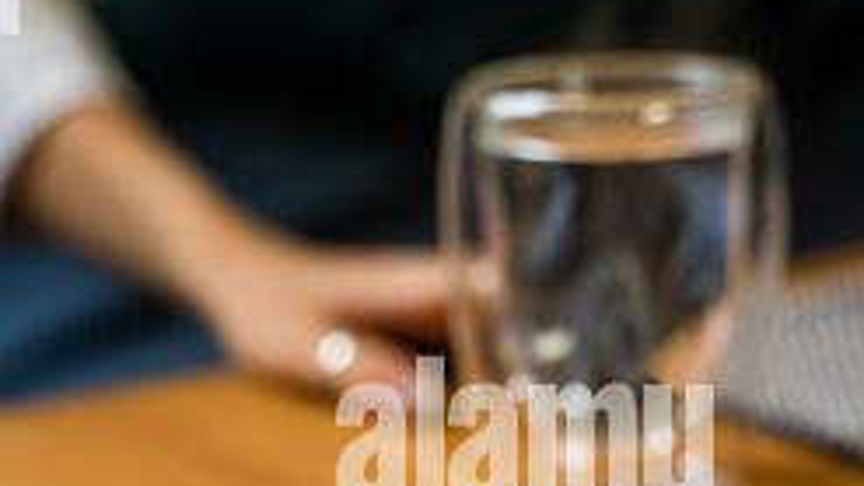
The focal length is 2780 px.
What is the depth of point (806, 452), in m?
0.85
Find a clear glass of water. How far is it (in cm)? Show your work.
Pixel: (613, 218)
Endpoints: (456, 298), (781, 134)
Size in the image = sqrt((781 - 456)^2 + (298 - 134)^2) = 364 px
Physical size ≈ 11.0 cm
Distance = focal length * physical size / size in the image = 2780 * 11.0 / 364 = 84.0 cm
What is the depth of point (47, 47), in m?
1.07
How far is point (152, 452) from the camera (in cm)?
85.2
